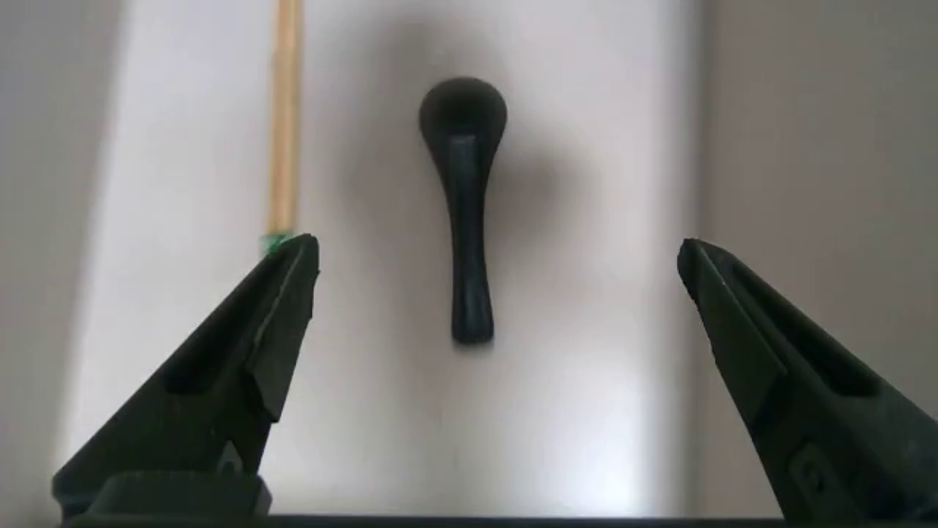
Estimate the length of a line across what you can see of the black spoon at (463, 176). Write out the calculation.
Physical size: about 15.2 cm
Opposite edges: (463, 78), (463, 343)
Size in pixels = 343 - 78 = 265 px
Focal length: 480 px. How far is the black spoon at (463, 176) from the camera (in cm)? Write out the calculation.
Distance = focal length * physical size / size in pixels = 480 * 15.2 / 265 = 27.5 cm
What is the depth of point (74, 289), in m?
0.250
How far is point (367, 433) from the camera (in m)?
0.261
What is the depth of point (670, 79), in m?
0.290
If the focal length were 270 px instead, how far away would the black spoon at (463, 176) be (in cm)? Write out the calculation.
Distance = focal length * physical size / size in pixels = 270 * 15.2 / 265 = 15.5 cm
